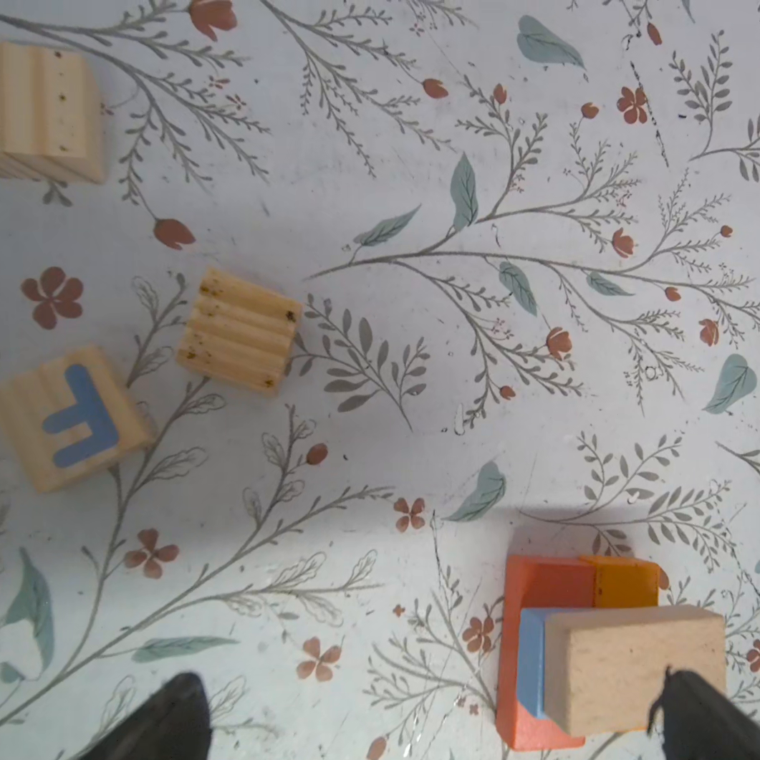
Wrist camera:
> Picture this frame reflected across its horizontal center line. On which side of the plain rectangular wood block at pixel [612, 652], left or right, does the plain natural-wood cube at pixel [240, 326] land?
left
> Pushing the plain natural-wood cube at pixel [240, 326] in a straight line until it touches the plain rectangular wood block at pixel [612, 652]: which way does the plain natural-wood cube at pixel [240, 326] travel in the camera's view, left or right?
right
